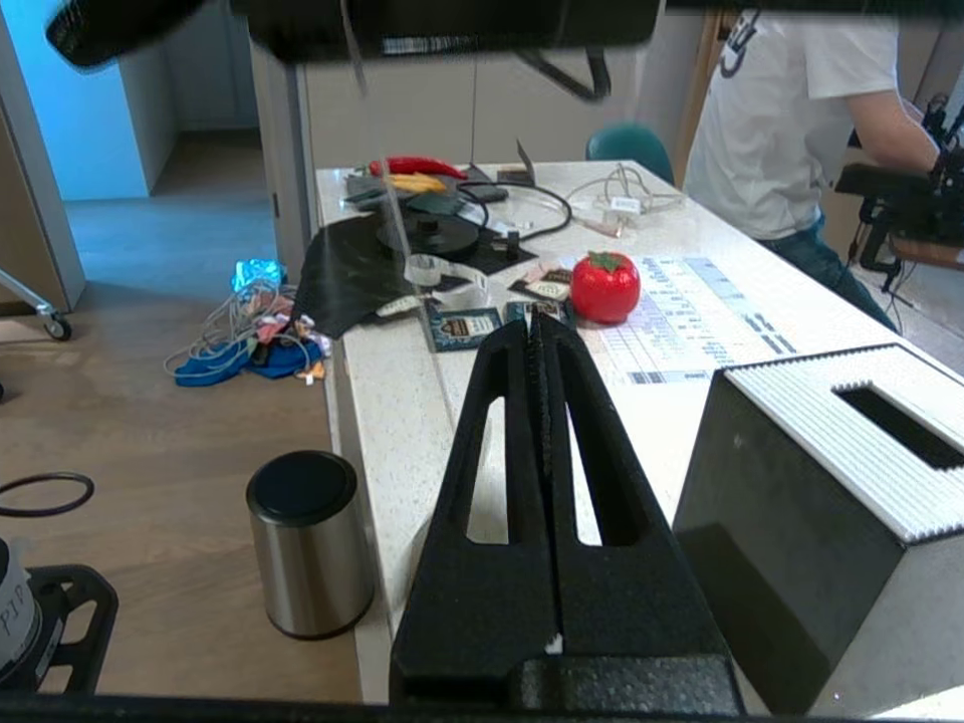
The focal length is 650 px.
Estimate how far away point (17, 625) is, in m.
0.407
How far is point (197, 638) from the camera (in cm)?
129.7
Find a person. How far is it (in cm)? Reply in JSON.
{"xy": [797, 119], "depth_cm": 123.7}
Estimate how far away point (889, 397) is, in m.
0.352
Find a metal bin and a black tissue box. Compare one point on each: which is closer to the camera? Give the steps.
Metal bin: at (308, 543), depth: about 118.5 cm
Black tissue box: at (887, 503), depth: about 27.9 cm
Compare the depths: 27.9 < 118.5
Closer: black tissue box
